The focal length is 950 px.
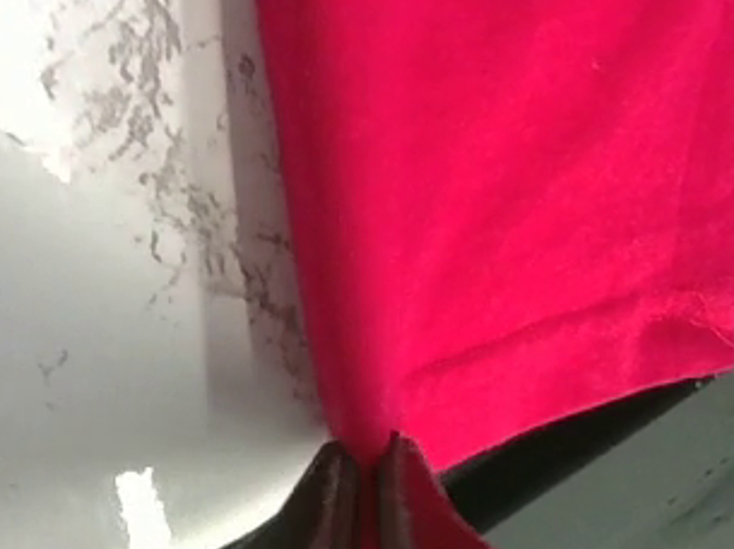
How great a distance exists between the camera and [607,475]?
220 millimetres

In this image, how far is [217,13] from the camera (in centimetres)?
11.1

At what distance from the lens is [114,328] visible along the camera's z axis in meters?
0.12

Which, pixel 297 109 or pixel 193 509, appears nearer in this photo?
pixel 297 109

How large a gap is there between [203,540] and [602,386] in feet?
0.27

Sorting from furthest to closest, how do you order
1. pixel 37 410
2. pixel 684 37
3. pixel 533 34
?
pixel 684 37
pixel 533 34
pixel 37 410

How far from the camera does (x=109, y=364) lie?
121mm

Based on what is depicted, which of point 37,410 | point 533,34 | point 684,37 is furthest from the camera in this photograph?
point 684,37

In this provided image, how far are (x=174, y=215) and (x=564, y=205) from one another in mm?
71

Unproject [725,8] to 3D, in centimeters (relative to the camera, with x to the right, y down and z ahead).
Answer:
(6.3, -4.7, 16.8)

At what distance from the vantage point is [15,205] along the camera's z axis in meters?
0.10

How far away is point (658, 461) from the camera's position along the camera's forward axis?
0.23 metres

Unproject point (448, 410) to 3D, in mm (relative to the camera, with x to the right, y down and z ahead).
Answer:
(14, 23, 160)

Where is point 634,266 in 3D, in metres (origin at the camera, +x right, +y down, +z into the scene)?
(0.050, -0.001, 0.178)

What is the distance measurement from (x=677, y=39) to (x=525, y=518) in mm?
104

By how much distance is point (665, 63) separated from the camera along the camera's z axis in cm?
16.2

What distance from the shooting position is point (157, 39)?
0.11 meters

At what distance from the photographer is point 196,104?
114 millimetres

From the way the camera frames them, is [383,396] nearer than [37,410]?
No

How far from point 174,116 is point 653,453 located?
16.3cm

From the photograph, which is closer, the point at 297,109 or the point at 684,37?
the point at 297,109

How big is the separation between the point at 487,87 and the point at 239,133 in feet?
0.13

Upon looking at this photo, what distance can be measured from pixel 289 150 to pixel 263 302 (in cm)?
2.3
